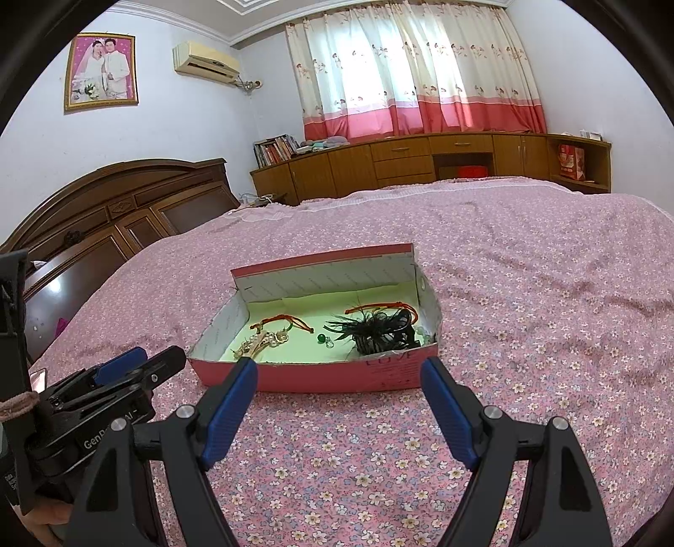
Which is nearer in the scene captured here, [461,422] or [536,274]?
[461,422]

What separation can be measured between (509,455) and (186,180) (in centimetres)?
182.9

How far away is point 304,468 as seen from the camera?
17.6 centimetres

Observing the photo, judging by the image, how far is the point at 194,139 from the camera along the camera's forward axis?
1.452 m

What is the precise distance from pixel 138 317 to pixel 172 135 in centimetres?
149.4

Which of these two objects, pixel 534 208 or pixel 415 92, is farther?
pixel 415 92

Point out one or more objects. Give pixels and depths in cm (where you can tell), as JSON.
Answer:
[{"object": "dark carved wooden headboard", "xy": [114, 211]}, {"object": "black feathered hairpiece", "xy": [381, 330], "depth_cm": 23.1}, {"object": "red cord", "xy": [379, 306]}]

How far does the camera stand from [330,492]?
0.152 meters

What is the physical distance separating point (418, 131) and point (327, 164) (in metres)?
0.953

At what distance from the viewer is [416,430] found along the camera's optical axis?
18.4cm

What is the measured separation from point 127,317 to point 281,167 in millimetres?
2051

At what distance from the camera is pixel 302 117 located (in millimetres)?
2179

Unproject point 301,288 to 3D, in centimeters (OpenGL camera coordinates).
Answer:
(-5.3, 0.6, -37.6)

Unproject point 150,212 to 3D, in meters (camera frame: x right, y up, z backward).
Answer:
(-0.968, 0.416, -1.037)

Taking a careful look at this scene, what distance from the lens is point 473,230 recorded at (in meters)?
0.437

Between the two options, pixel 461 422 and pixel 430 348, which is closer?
pixel 461 422

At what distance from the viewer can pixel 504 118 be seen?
1.746 metres

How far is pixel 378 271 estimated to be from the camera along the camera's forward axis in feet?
1.122
